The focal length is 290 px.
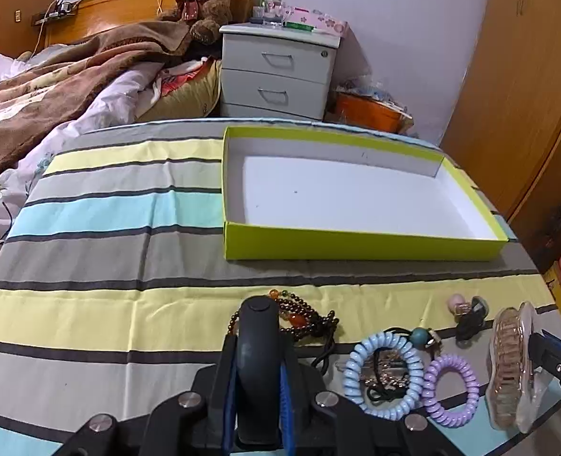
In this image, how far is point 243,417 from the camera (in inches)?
3.37

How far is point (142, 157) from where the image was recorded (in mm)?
288

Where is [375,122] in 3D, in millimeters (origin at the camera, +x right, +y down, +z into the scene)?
(417, -469, 1176)

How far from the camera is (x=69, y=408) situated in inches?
4.22

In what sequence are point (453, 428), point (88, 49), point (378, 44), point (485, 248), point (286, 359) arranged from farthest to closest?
point (378, 44), point (88, 49), point (485, 248), point (453, 428), point (286, 359)

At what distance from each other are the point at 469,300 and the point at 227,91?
1032mm

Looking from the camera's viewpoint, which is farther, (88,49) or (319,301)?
(88,49)

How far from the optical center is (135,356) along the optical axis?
140mm

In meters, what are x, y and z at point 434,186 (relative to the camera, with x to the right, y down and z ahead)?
(0.197, -0.058, 0.337)

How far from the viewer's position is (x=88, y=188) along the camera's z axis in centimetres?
24.1

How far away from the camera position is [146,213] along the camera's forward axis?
225 millimetres

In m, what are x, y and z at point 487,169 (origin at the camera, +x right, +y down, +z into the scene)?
(0.716, -0.226, 0.813)

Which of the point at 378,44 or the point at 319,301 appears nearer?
the point at 319,301

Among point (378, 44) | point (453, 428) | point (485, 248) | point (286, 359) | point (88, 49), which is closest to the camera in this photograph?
point (286, 359)

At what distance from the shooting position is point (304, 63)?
0.877 m

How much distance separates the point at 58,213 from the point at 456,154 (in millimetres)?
1368

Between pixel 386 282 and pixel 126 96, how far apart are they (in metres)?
0.667

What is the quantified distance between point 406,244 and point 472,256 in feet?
0.319

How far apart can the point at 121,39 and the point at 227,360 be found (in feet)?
3.891

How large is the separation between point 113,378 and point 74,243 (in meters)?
0.120

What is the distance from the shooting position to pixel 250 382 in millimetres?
87

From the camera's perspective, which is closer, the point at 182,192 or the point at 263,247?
the point at 263,247

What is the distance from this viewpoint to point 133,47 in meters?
0.745
